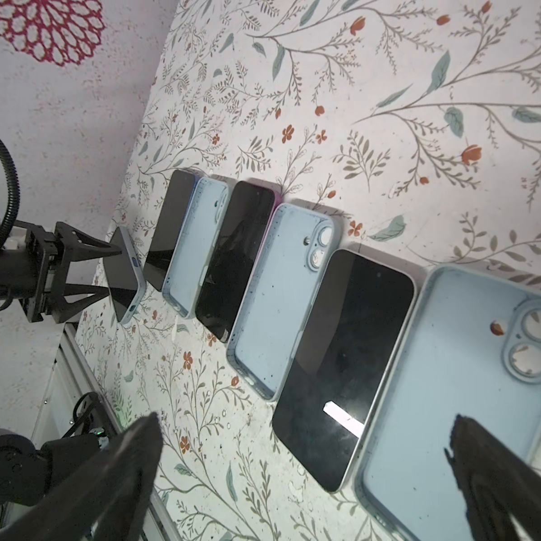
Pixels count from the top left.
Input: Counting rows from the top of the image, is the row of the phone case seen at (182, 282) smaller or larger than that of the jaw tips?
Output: Smaller
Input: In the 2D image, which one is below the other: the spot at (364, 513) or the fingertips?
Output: The spot at (364, 513)
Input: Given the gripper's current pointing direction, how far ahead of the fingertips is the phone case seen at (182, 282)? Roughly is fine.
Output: 25 centimetres
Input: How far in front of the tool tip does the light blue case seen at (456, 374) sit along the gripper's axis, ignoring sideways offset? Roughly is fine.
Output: 6 centimetres
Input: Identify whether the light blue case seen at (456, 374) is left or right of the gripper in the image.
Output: Right
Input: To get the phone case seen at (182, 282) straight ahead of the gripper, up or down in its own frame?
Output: Down
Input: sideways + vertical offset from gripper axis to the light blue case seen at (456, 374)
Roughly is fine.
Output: 9 centimetres right, 4 centimetres down
